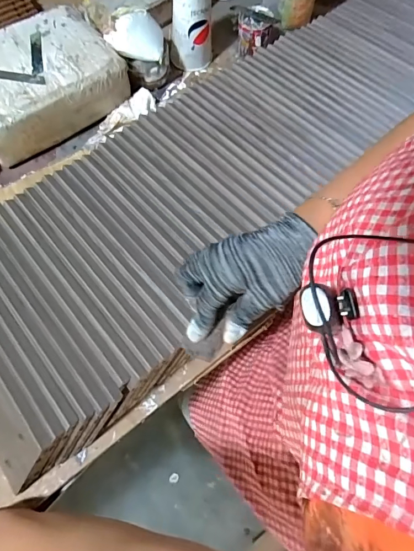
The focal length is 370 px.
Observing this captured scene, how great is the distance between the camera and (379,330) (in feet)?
0.609

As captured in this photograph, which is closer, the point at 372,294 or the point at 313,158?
the point at 372,294

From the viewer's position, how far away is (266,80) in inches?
21.52

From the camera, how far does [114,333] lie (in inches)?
16.52

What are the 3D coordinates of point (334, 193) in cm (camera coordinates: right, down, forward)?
(12.2, -8.1, 34.8)

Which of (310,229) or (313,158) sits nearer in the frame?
(310,229)

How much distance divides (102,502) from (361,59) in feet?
4.359

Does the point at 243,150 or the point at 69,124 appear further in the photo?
the point at 69,124

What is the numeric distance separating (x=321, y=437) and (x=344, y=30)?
25.75 inches

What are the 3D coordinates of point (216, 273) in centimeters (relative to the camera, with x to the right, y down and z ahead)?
(0.8, -0.4, 33.9)

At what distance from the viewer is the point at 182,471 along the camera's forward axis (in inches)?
49.66

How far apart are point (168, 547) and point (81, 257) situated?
303 millimetres

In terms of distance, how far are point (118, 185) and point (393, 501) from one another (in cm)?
43.0

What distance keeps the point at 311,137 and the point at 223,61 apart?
33.9cm

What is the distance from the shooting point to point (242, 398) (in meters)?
0.554

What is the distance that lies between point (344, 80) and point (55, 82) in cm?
46.3

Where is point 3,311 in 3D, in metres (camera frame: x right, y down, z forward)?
(-0.242, 0.040, 0.434)

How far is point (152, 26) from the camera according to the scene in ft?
1.933

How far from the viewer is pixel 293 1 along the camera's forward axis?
66.8cm

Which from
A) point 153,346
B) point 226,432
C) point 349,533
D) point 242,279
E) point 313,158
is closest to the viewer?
point 349,533

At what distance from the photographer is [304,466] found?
0.744 ft

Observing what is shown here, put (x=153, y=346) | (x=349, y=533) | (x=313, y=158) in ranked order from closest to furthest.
1. (x=349, y=533)
2. (x=153, y=346)
3. (x=313, y=158)

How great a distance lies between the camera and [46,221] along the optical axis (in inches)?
18.32
